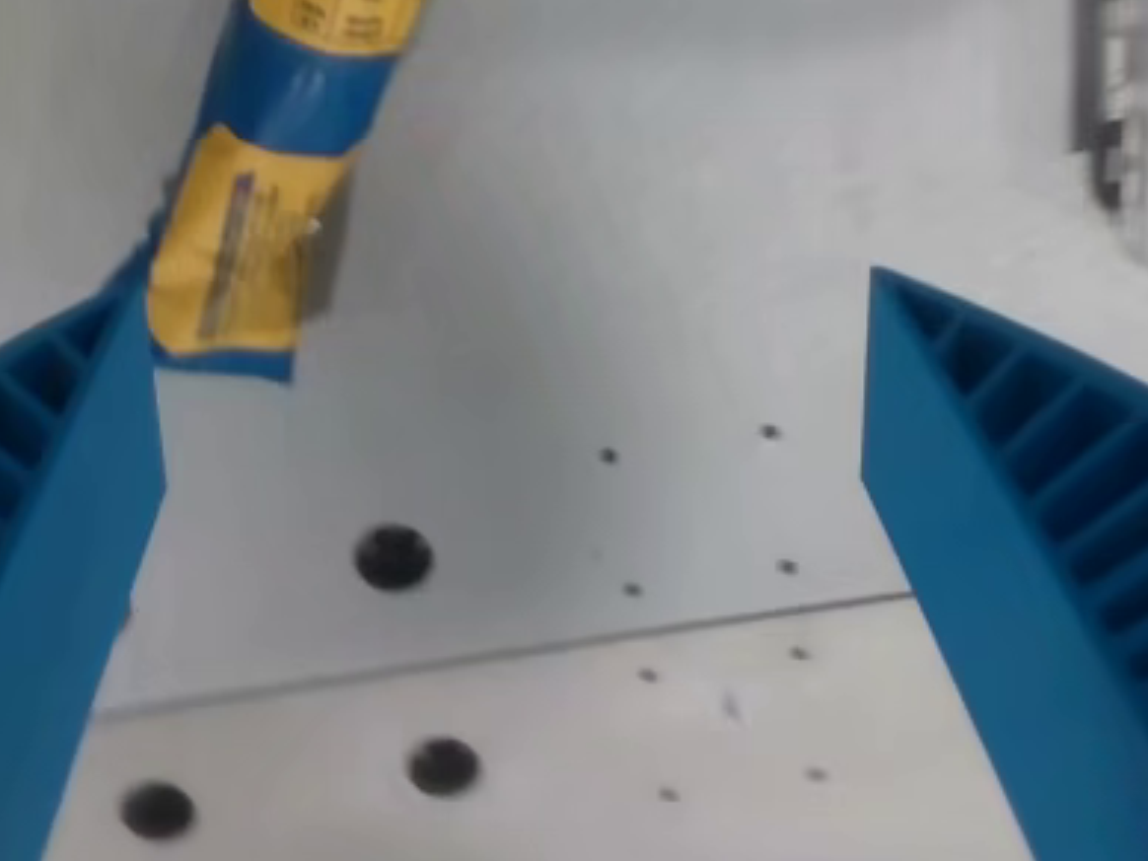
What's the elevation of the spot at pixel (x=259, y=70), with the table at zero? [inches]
approx. 1.3 inches
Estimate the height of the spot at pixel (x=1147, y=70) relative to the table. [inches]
approx. 0.7 inches
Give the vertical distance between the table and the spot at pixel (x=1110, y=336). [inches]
approx. 0.0 inches
